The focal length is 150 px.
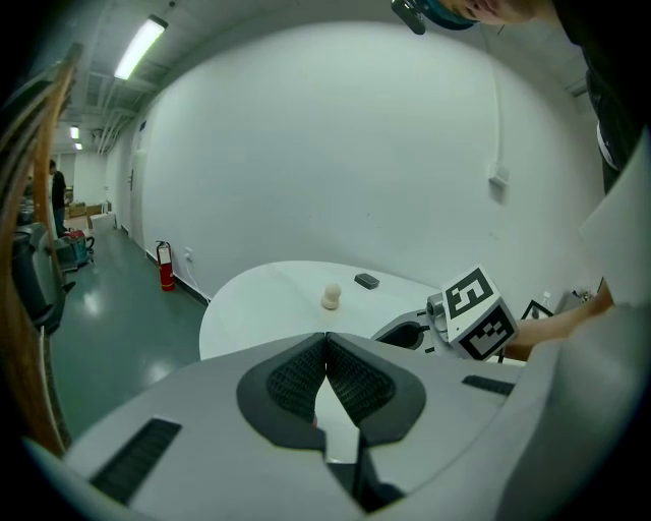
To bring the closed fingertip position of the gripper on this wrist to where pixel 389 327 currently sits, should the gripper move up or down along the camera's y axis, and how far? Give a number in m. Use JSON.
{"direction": "down", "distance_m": 0.058}

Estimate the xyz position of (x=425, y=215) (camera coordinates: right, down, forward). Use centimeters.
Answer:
(42.0, -18.1, 57.5)

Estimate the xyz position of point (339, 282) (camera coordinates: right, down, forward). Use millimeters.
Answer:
(40, 76, 473)

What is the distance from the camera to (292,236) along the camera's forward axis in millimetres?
743

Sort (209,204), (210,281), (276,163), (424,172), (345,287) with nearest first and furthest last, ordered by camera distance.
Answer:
(345,287) → (424,172) → (276,163) → (209,204) → (210,281)

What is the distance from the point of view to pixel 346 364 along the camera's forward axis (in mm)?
76

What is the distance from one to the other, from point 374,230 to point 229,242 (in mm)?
841

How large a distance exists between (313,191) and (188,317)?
1.448 metres

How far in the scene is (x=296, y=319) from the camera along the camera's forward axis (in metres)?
0.284

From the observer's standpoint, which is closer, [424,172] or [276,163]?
[424,172]

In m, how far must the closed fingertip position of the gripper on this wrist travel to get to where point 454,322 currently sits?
0.124

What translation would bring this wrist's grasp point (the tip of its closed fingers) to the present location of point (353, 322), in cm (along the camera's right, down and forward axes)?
(5.0, 8.5, 20.4)

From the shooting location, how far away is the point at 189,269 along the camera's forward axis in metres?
1.059

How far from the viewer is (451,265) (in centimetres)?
59.0

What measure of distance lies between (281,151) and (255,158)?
0.157 m

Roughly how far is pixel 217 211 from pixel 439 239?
123.2cm

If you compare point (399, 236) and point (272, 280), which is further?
point (399, 236)

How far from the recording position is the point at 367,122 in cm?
53.1

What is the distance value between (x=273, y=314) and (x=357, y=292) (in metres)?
0.252

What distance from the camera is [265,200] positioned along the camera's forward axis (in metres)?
0.734

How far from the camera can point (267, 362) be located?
0.199 ft

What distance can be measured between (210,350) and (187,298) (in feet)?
4.996

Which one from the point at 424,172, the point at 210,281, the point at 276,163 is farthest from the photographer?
the point at 210,281

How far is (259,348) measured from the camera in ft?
0.242

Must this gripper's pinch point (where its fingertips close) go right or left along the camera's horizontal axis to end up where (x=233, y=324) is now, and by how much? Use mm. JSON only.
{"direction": "left", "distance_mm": 168}

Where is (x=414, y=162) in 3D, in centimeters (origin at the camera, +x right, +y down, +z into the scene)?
(36.8, -40.1, 53.2)
